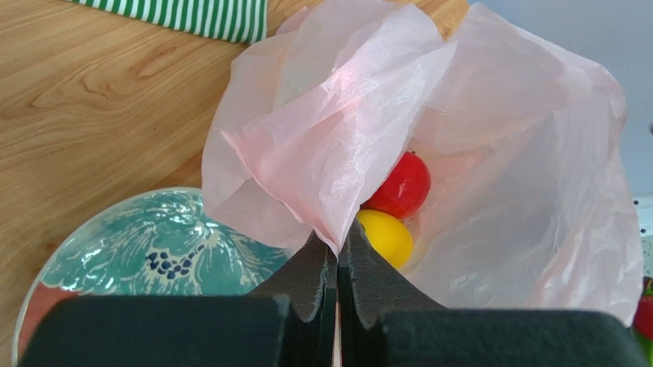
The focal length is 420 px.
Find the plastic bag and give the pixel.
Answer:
(502, 128)

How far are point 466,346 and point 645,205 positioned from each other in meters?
0.58

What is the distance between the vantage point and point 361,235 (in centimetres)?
12.2

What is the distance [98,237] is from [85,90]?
0.407 ft

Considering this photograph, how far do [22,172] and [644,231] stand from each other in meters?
0.63

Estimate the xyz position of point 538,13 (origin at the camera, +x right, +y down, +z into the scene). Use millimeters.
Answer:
(356, -284, 667)

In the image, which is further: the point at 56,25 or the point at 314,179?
the point at 56,25

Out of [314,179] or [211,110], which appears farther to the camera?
[211,110]

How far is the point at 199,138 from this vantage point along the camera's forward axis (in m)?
0.39

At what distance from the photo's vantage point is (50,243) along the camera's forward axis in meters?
0.32

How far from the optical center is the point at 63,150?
0.33 m

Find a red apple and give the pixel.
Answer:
(402, 185)

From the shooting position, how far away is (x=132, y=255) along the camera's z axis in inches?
13.21

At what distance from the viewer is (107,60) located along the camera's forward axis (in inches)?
14.07

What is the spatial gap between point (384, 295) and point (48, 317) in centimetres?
5.9

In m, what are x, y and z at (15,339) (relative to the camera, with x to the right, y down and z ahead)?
(-0.201, 0.101, 0.276)

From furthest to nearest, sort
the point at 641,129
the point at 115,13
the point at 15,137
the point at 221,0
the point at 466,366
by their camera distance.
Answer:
the point at 641,129 > the point at 221,0 > the point at 115,13 > the point at 15,137 > the point at 466,366

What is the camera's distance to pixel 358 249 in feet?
0.36

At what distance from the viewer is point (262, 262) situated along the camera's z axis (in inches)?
15.52
